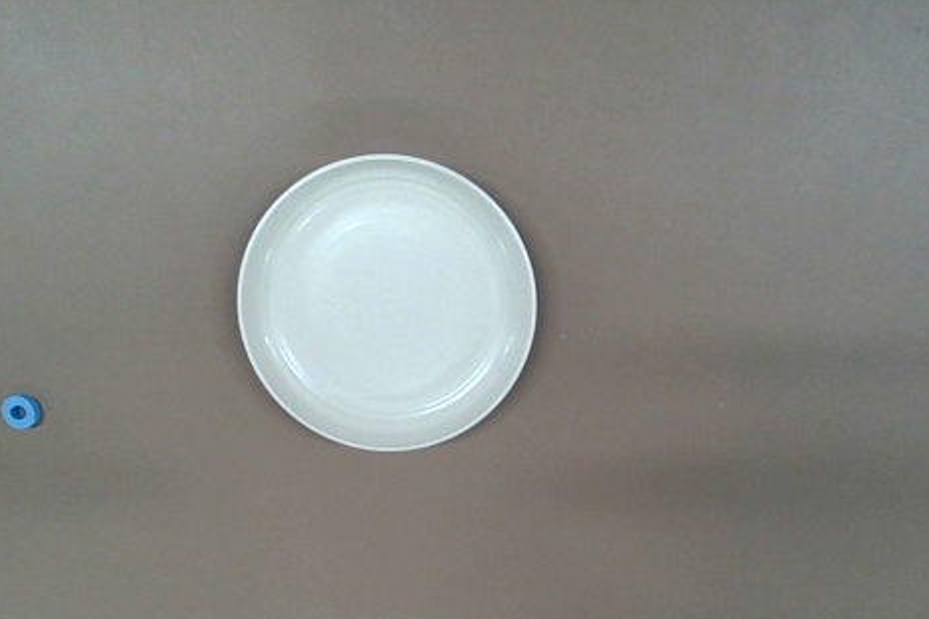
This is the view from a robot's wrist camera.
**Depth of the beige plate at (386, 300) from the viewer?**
The beige plate at (386, 300) sits about 53.5 cm away.

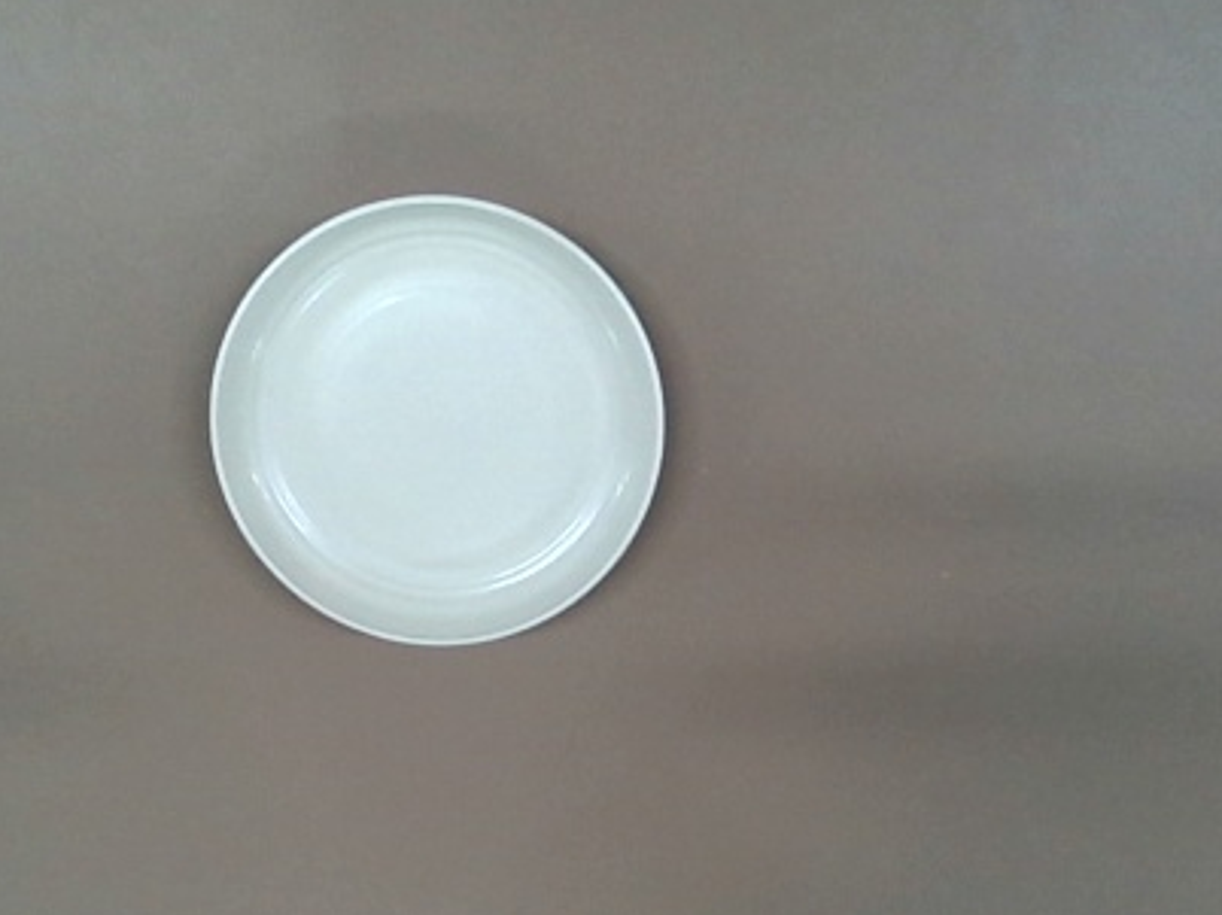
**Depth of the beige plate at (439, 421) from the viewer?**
The beige plate at (439, 421) sits about 53.7 cm away.

